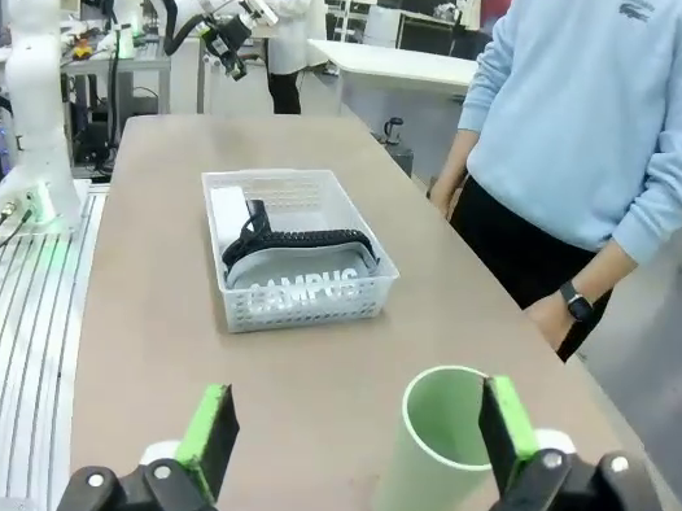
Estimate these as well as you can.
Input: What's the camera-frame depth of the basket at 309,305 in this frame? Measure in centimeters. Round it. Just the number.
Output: 53
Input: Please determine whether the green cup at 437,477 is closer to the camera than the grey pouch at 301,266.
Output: yes
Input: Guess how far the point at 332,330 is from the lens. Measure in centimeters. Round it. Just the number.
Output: 56
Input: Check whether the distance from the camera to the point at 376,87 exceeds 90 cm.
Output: yes
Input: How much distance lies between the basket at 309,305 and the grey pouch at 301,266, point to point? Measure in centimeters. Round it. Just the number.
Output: 5
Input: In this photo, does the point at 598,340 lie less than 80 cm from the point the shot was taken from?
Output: no
